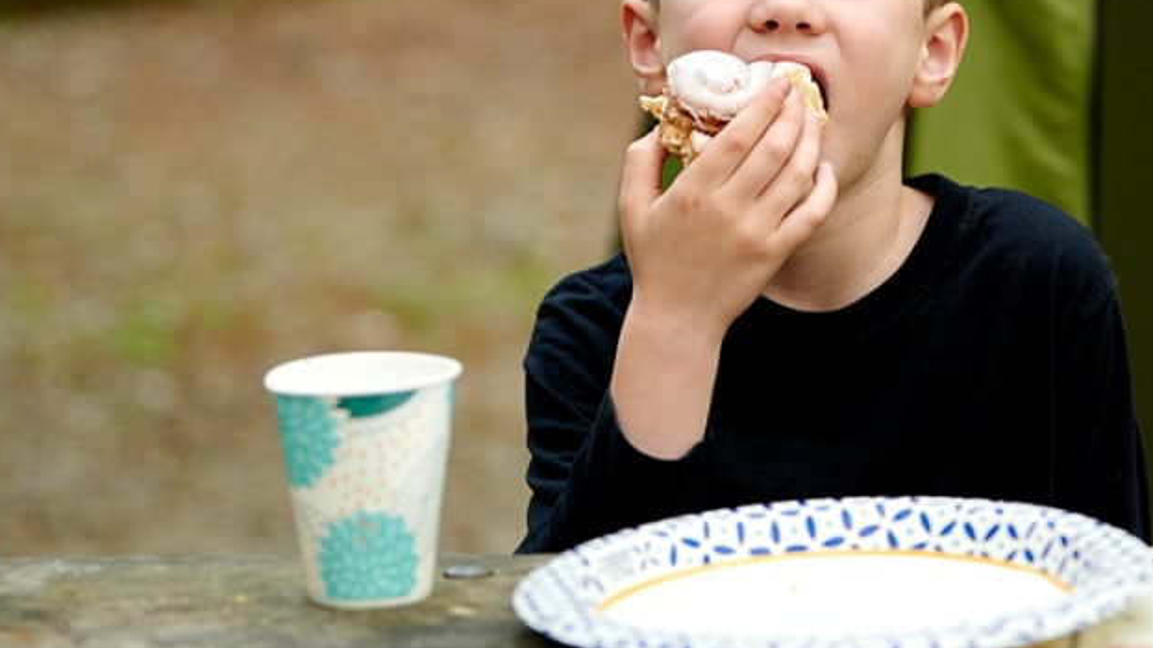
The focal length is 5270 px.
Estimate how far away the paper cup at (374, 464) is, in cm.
196.1
